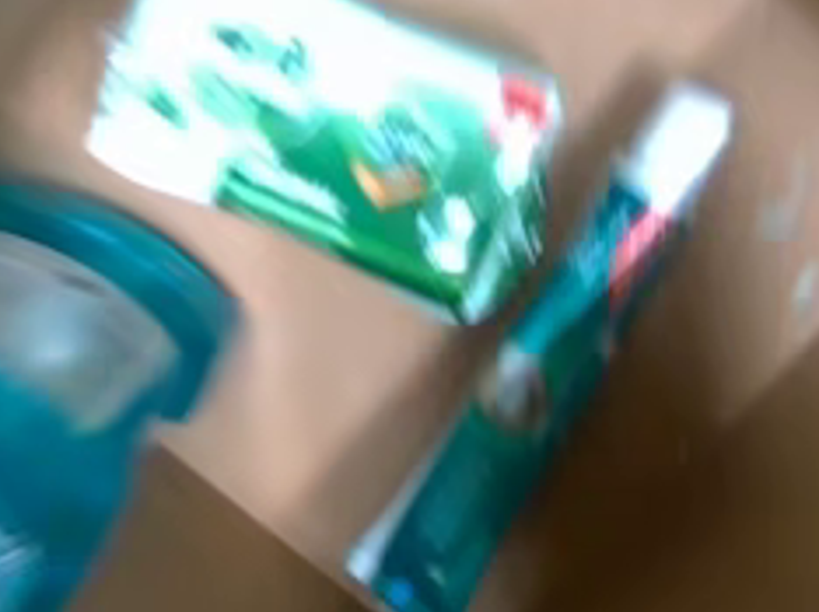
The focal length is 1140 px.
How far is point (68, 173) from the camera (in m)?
0.274
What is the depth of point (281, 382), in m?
0.286
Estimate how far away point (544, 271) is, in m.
0.272
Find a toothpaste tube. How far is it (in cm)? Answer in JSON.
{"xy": [421, 557], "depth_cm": 28.2}
